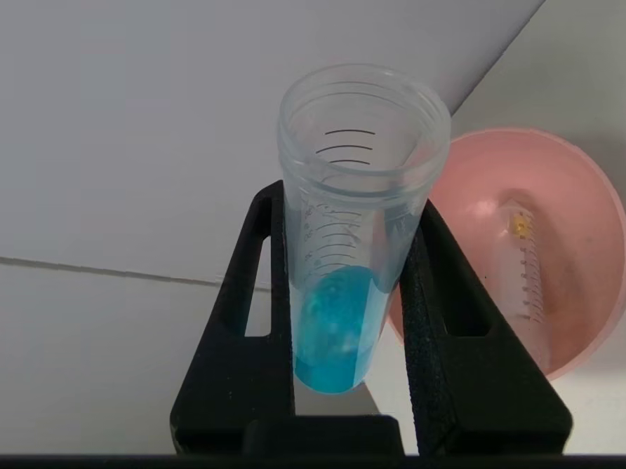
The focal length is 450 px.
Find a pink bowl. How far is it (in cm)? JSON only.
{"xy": [521, 165], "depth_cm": 28.1}
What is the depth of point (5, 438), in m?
0.413
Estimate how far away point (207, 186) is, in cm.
32.3
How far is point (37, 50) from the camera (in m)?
0.229
